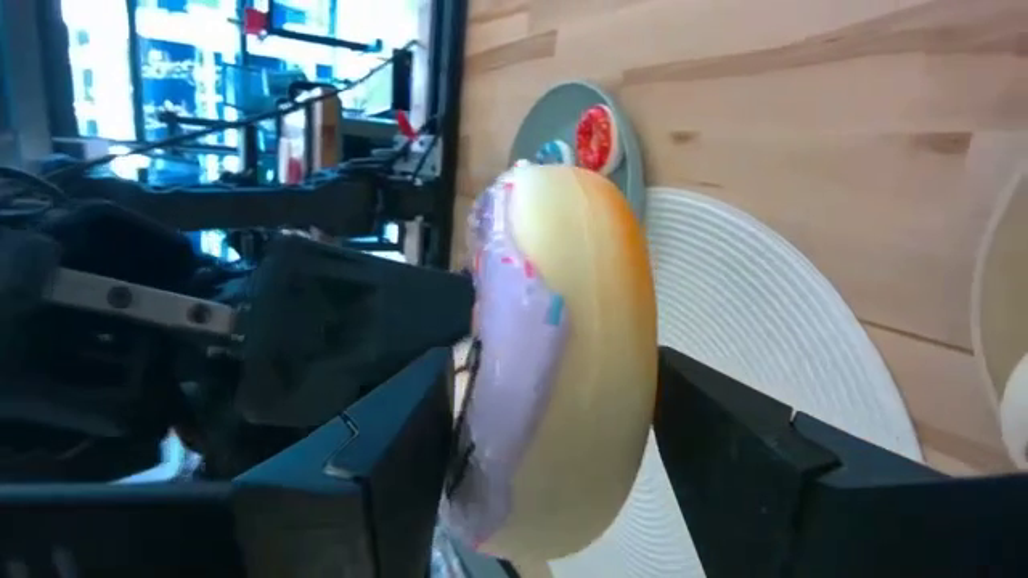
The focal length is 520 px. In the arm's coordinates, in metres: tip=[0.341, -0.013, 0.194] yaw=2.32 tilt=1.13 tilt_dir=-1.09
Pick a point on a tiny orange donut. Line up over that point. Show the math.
Tiny orange donut: pixel (598, 146)
Where the gripper would land: (1015, 310)
Error right in the image ≈ -0.226 m
Error up in the image ≈ 0.087 m
Image right, in the arm's axes = (cos(yaw), sin(yaw)) = (cos(2.32), sin(2.32)) = (-0.681, 0.732)
Image up, in the arm's axes = (-sin(yaw), cos(yaw)) = (-0.732, -0.681)
Move = error right × image right + error up × image up = -0.226 × (-0.681, 0.732) + 0.087 × (-0.732, -0.681) = (0.090, -0.225) m
New position = tip + move = (0.341, -0.013) + (0.090, -0.225) = (0.431, -0.238) m
Distance to move = √(0.090² + (-0.225)²) = 0.242 m
Lined up before the move (within 0.02 m)? 0.242 ≥ 0.02, so no
